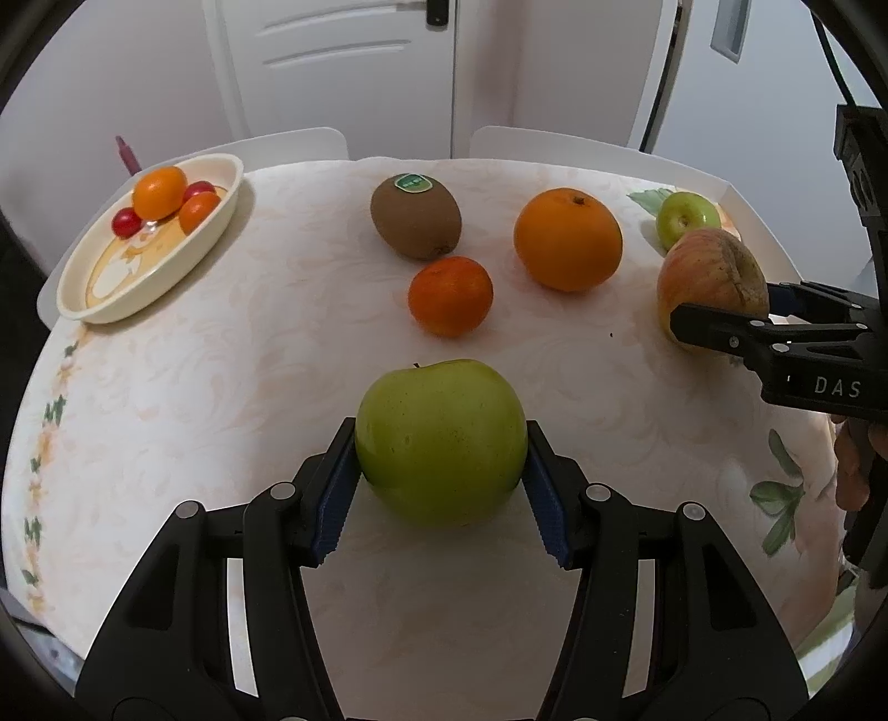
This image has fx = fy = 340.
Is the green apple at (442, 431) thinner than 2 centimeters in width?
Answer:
no
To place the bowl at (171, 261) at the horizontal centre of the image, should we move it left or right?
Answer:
right
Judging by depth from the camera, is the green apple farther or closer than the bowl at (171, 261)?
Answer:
closer
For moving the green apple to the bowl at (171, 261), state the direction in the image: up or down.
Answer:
up
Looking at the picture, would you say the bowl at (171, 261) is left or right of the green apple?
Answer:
left
